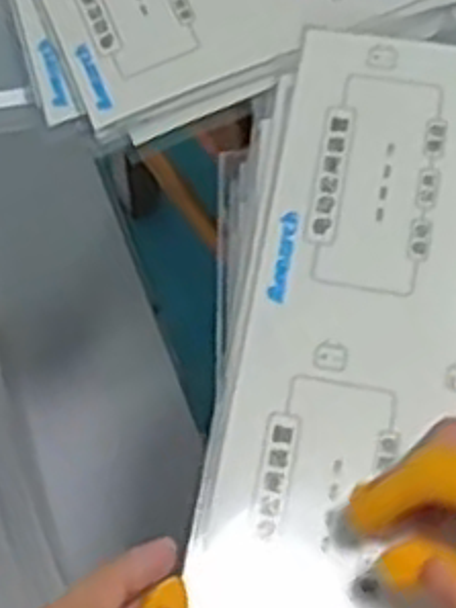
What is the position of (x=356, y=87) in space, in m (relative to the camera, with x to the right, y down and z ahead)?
(0.057, -0.097, 0.514)

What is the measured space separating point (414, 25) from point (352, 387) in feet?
0.694

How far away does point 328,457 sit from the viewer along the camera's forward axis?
1.572ft

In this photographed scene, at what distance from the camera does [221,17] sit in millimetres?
596

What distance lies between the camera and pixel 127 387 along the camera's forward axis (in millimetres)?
1175

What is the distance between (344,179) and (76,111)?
16.0cm

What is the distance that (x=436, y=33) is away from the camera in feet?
1.945

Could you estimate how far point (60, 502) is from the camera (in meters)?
1.118

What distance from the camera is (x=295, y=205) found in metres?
0.507

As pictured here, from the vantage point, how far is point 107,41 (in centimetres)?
60.2

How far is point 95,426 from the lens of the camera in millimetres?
1159

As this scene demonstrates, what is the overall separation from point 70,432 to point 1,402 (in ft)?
0.452

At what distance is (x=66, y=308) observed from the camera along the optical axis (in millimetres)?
1242

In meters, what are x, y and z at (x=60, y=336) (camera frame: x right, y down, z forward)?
(-0.172, 0.032, 1.224)

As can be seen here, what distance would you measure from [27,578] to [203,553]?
48.5 cm

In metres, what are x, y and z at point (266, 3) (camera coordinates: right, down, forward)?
(0.020, -0.156, 0.597)

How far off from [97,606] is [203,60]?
0.961 ft
